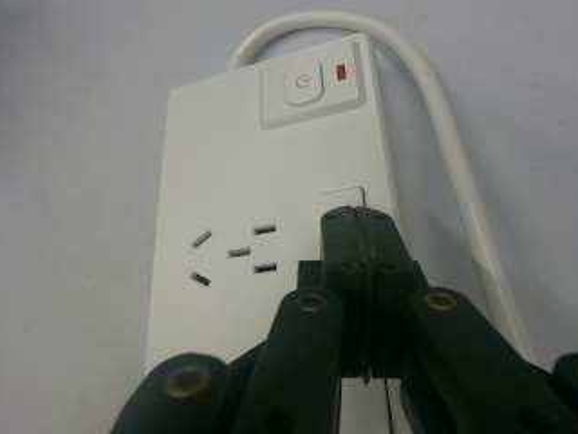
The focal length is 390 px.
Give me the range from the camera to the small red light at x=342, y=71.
Estimated at 13.4 centimeters.
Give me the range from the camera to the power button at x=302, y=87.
Estimated at 13.7 centimeters.
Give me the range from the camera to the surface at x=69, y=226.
Estimated at 19.6 centimeters.
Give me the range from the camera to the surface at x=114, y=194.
Estimated at 19.2 centimeters.
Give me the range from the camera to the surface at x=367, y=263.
Estimated at 7.7 centimeters.
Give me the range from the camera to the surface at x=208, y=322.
Estimated at 12.3 centimeters.
